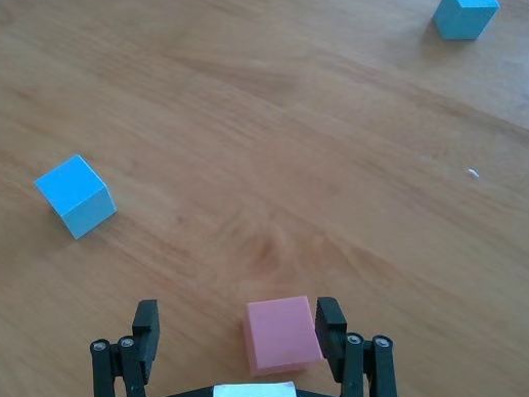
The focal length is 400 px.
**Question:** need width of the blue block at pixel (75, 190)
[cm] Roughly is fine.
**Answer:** About 3 centimeters

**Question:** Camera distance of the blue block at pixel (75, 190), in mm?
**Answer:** About 223 millimeters

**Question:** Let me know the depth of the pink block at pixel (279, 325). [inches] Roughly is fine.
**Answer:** About 7 inches

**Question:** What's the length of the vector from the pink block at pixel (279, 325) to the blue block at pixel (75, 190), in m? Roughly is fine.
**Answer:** About 0.13 meters

